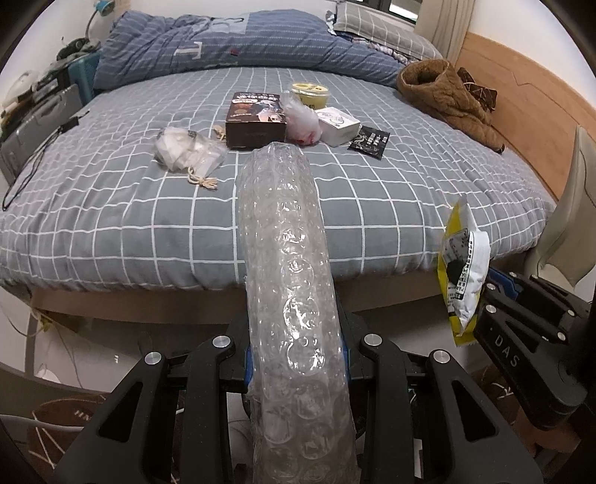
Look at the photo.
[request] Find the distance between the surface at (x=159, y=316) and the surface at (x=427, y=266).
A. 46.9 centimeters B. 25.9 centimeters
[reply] A.
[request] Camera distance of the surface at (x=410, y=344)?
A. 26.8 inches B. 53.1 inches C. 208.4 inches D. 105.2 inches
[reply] A.
